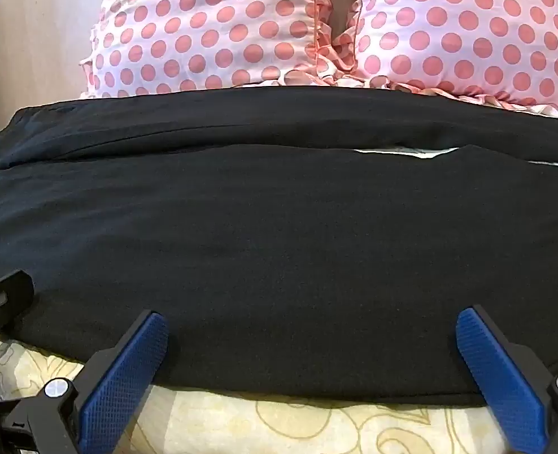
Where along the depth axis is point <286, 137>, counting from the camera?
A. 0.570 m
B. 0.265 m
B
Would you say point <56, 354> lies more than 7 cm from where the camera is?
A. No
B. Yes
B
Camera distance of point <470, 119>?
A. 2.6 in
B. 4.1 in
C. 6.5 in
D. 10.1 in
D
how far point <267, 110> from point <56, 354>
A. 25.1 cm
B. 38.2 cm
A
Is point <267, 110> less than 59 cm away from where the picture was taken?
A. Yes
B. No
A
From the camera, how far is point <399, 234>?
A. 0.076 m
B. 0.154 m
B
